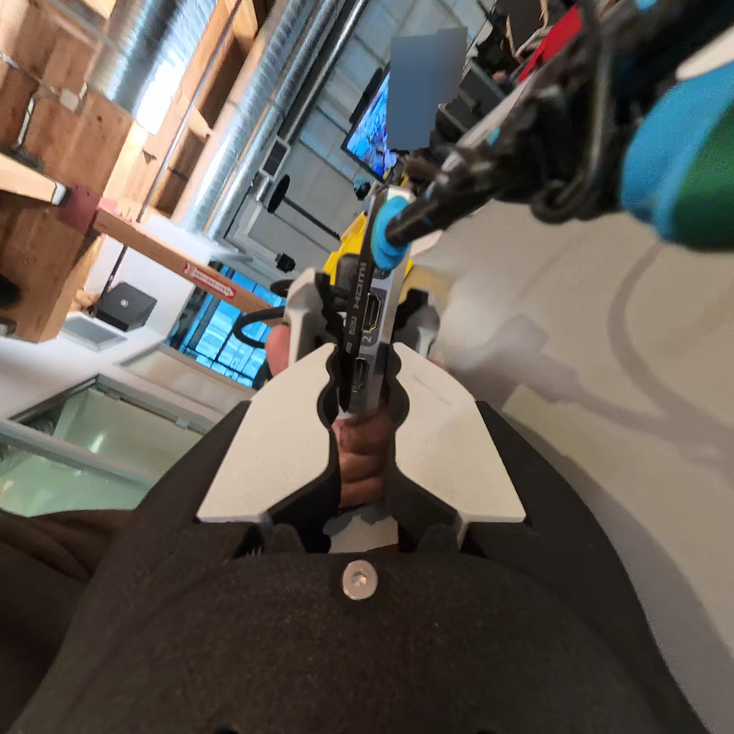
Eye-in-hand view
Query: Which object, the point at <583, 187> or the point at <468, 283>, has more distance to the camera?
Result: The point at <468, 283>.
Query: What distance separates the point at <248, 476> from the camera?
Result: 7.1 cm.
Query: Less than 400 cm from the camera: is that where the point at <71, 398> is?
Result: Yes.
